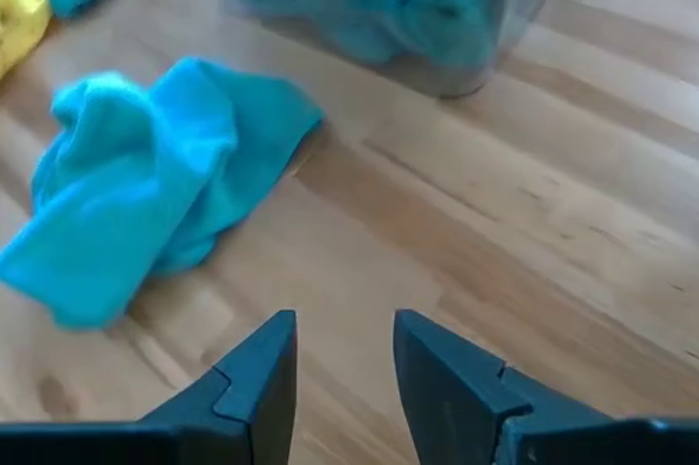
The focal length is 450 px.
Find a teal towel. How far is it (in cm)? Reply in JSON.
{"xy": [166, 159], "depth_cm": 25.3}
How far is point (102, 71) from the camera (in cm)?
36.5
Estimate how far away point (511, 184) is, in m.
0.263
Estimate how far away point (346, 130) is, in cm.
29.8
